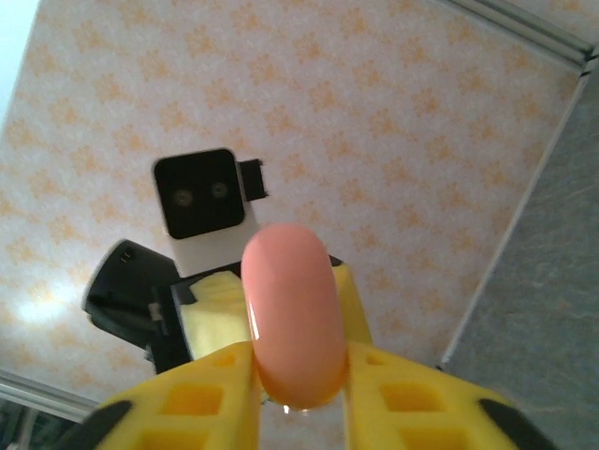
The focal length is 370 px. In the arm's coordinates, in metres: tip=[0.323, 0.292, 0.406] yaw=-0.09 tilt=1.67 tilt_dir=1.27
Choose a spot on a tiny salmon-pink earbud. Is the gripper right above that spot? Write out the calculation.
Tiny salmon-pink earbud: at (294, 309)
Spot straight below the gripper: right of the image
Error right in the image ≈ 0.017 m, ignoring height (the point only appears left of the landing spot because of the viewpoint)
Error up in the image ≈ -0.011 m
Image right, in the arm's axes = (cos(yaw), sin(yaw)) = (cos(-0.09), sin(-0.09)) = (0.996, -0.090)
Image up, in the arm's axes = (-sin(yaw), cos(yaw)) = (0.090, 0.996)
Move = error right × image right + error up × image up = 0.017 × (0.996, -0.090) + (-0.011) × (0.090, 0.996) = (0.016, -0.012) m
Target = tip + move = (0.323, 0.292) + (0.016, -0.012) = (0.339, 0.280) m
Distance to move = √(0.016² + (-0.012)²) = 0.02000 m
Lined up (within 0.02 m)? 0.02000 ≥ 0.02, so no
